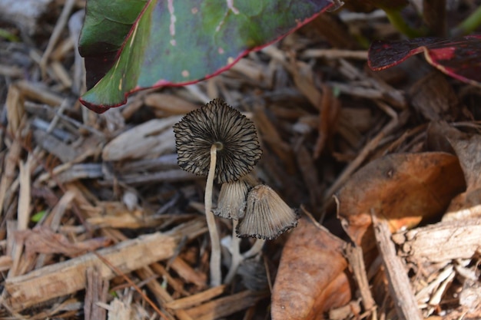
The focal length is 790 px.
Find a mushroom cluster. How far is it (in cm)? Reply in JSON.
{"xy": [232, 168], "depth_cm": 23.9}
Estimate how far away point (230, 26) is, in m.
0.216
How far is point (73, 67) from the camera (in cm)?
33.4
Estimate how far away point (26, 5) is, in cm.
33.9
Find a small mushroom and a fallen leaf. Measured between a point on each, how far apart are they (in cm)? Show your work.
Small mushroom: at (217, 156), depth ≈ 24.3 cm
Fallen leaf: at (398, 192), depth ≈ 26.1 cm
Gap in the image plane ≈ 6.1 cm
Depth gap = 26.1 - 24.3 = 1.8 cm
Distance = sqrt(gap in the image plane^2 + depth gap^2) = sqrt(6.1^2 + 1.8^2) = 6.4 cm
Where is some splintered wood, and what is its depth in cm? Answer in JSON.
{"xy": [79, 267], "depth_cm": 26.8}
